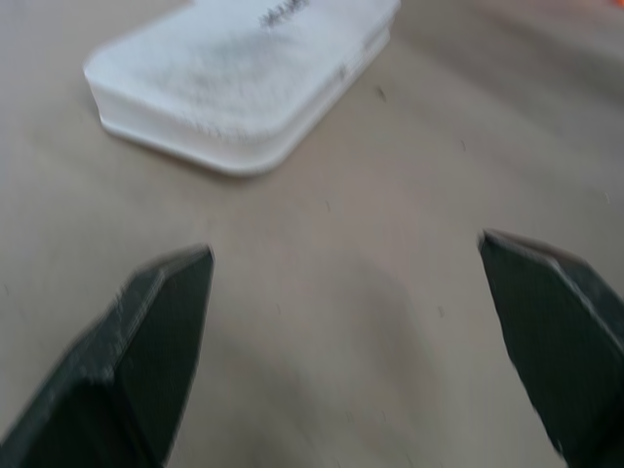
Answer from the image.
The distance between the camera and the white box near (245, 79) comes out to 15.5 cm.
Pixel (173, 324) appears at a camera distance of 7.4 cm.
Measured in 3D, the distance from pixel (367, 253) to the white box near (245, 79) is 8.5 cm.
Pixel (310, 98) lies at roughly 15.8 cm from the camera.
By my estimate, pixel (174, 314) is 7.5 cm from the camera.
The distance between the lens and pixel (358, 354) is 11.9 cm.
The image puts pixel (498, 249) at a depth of 8.9 cm.
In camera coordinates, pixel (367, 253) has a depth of 14.3 cm.
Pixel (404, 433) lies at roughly 10.6 cm from the camera.
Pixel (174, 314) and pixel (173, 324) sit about 0.2 cm from each other.
